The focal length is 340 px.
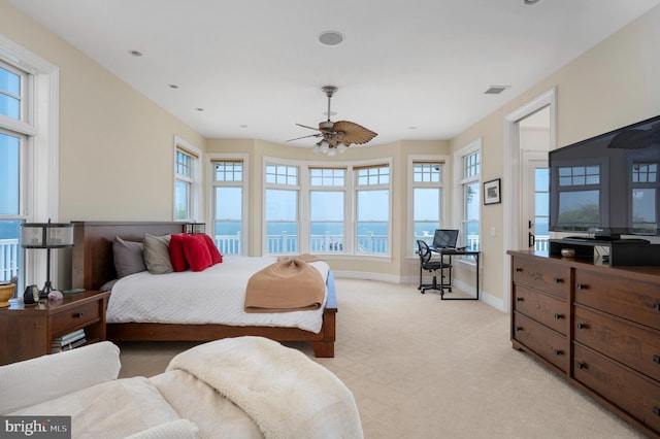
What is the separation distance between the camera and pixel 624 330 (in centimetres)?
206

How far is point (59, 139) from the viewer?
301 cm

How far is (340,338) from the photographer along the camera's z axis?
3.59 m

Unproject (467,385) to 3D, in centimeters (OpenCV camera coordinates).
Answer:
(104, 125, 258)

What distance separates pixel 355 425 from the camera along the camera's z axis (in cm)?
126

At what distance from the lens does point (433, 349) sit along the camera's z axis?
330cm

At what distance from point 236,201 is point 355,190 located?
2465mm

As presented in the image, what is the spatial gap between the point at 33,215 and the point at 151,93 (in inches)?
83.7

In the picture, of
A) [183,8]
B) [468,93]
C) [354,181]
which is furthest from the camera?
[354,181]

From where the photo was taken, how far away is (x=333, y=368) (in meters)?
2.88

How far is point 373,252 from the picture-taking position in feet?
23.7

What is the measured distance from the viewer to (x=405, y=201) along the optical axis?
668 centimetres

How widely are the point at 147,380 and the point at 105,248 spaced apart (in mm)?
2627

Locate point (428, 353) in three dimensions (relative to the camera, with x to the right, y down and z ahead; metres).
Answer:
(0.92, 1.25, 3.20)

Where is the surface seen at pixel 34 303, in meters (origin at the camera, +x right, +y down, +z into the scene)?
(-2.07, 0.59, 2.41)

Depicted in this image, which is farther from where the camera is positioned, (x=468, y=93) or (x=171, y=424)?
(x=468, y=93)

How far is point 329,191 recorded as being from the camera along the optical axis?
24.3ft

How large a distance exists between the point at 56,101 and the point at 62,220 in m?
1.03

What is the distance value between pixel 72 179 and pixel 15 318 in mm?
1401

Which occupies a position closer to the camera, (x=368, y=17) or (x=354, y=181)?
(x=368, y=17)

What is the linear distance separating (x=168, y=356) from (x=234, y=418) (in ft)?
7.87

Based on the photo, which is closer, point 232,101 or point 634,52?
point 634,52

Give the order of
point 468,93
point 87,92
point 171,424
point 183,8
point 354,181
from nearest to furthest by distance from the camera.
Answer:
point 171,424 < point 183,8 < point 87,92 < point 468,93 < point 354,181
